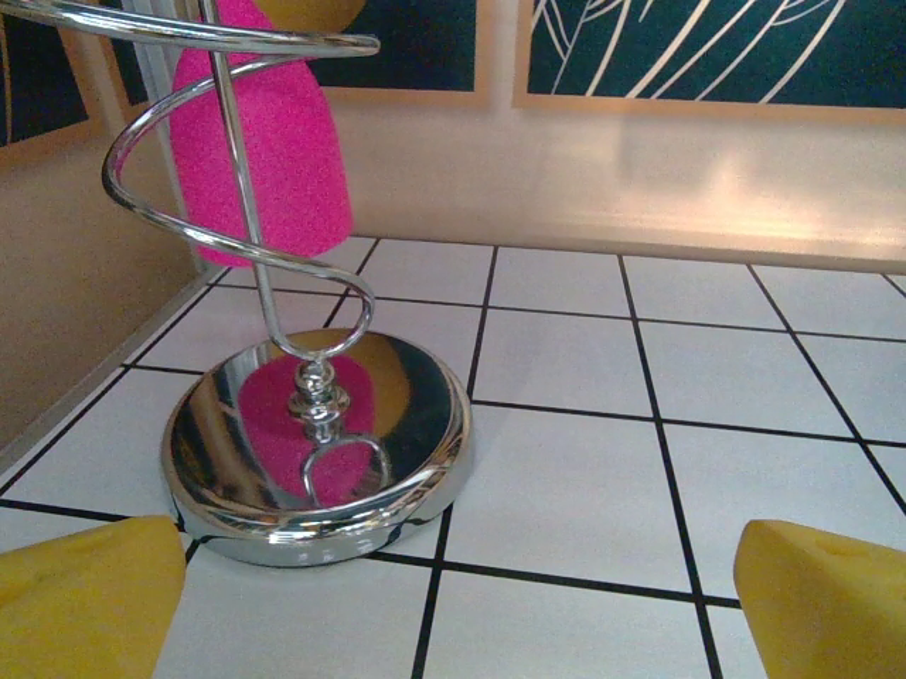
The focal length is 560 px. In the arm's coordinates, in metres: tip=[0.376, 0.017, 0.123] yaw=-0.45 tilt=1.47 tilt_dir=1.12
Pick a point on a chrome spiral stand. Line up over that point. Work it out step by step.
Chrome spiral stand: pixel (314, 437)
Spot straight below the gripper: below the picture
Gap right in the picture ≈ -0.061 m
Gap up in the picture ≈ 0.129 m
Picture right, in the arm's axes = (cos(yaw), sin(yaw)) = (cos(-0.45), sin(-0.45)) = (0.900, -0.435)
Picture up, in the arm's axes = (-sin(yaw), cos(yaw)) = (0.435, 0.900)
Move = gap right × picture right + gap up × picture up = -0.061 × (0.900, -0.435) + 0.129 × (0.435, 0.900) = (0.001, 0.143) m
Target = tip + move = (0.376, 0.017) + (0.001, 0.143) = (0.377, 0.160) m
Length of the move = √(0.001² + 0.143²) = 0.143 m
Already lined up (within 0.02 m)? 0.143 ≥ 0.02, so no
